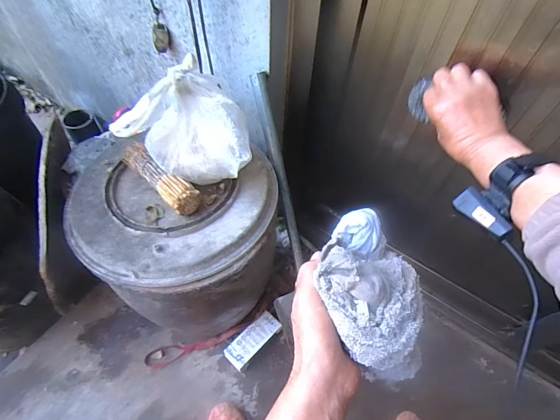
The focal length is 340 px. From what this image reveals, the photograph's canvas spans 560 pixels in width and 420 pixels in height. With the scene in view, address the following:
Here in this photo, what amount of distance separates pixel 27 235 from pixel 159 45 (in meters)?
0.452

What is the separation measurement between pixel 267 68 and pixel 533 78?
342mm

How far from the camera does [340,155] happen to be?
68.9cm

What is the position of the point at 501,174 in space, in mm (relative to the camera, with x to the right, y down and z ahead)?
(232, -38, 355)

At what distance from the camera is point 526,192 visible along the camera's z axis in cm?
33.5

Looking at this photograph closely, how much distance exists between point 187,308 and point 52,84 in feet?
2.982

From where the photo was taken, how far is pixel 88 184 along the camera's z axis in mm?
510

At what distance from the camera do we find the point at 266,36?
1.535 feet

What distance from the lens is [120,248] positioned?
17.54 inches

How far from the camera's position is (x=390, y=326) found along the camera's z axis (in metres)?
0.262

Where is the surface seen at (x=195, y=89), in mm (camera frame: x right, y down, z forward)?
(-108, -153, 433)

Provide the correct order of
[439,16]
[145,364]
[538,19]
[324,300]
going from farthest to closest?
[145,364]
[439,16]
[538,19]
[324,300]

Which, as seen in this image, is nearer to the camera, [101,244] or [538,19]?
[538,19]

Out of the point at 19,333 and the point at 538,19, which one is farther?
the point at 19,333

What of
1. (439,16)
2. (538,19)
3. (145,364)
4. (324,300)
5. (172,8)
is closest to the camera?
(324,300)

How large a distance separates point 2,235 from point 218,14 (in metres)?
0.526

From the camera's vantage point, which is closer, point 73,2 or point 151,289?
point 151,289

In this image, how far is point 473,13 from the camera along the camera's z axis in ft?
1.306

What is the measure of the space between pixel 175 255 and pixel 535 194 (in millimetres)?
409

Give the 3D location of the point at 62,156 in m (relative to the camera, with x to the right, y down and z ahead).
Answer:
(-0.502, -0.124, 0.783)

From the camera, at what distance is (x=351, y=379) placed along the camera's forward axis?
26.5 cm

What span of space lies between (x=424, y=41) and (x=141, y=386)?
79.7 centimetres

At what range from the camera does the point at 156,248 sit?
44.6 cm
